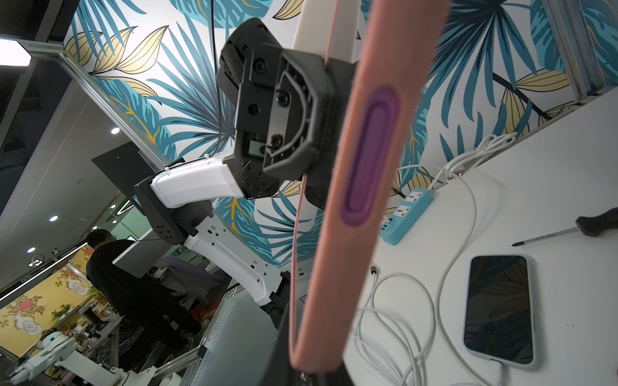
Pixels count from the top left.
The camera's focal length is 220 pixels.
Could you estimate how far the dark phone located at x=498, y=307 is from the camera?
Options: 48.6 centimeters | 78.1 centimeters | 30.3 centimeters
30.3 centimeters
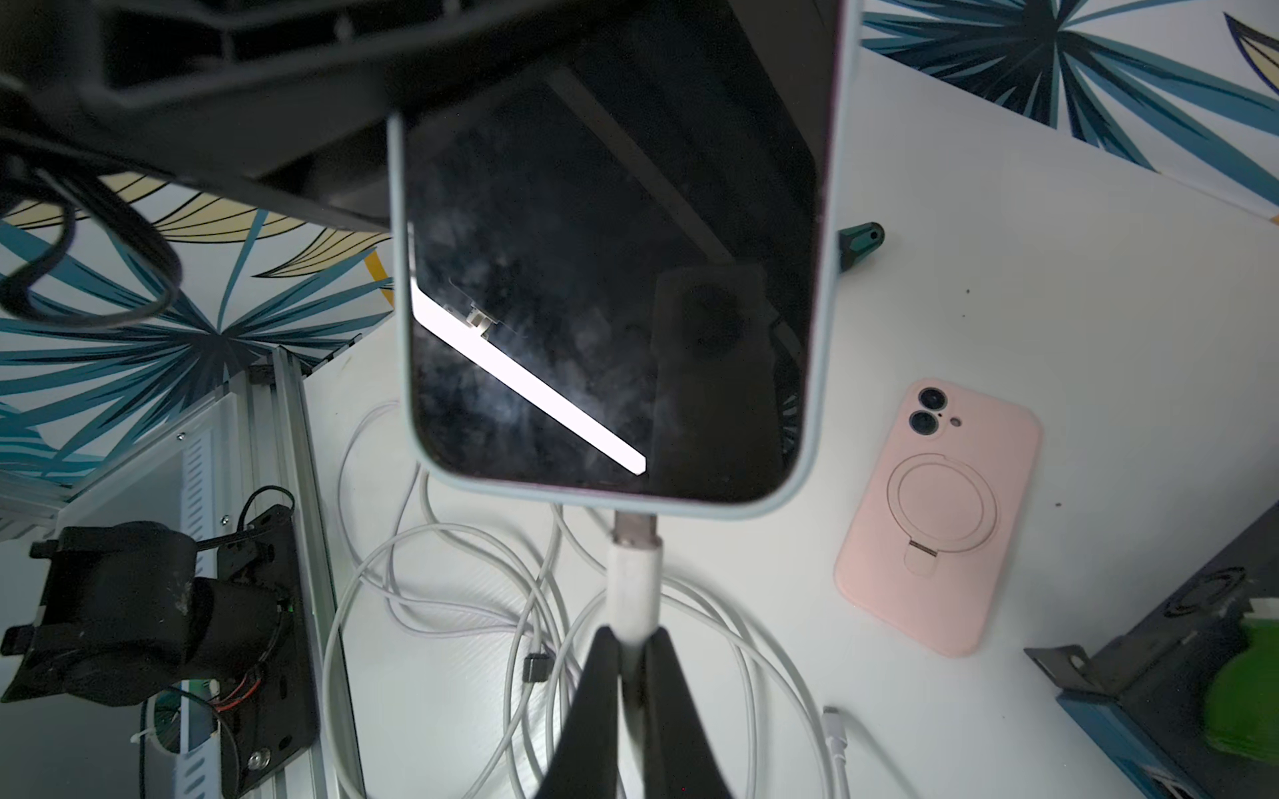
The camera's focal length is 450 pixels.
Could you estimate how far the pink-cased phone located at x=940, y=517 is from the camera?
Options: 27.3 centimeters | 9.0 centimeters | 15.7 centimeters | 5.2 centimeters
27.3 centimeters
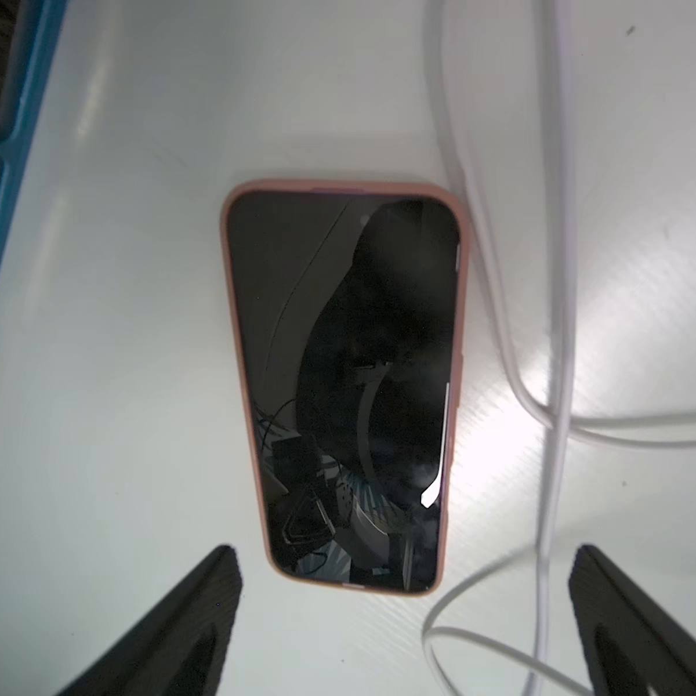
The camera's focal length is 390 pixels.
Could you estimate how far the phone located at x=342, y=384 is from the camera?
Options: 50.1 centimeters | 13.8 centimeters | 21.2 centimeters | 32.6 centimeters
13.8 centimeters
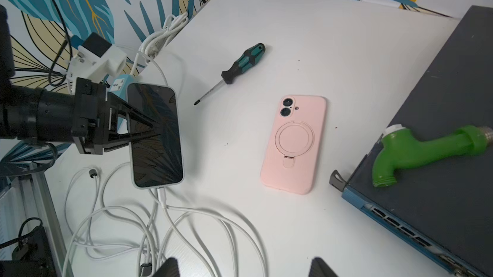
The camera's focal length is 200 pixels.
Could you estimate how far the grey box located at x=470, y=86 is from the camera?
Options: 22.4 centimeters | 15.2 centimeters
22.4 centimeters
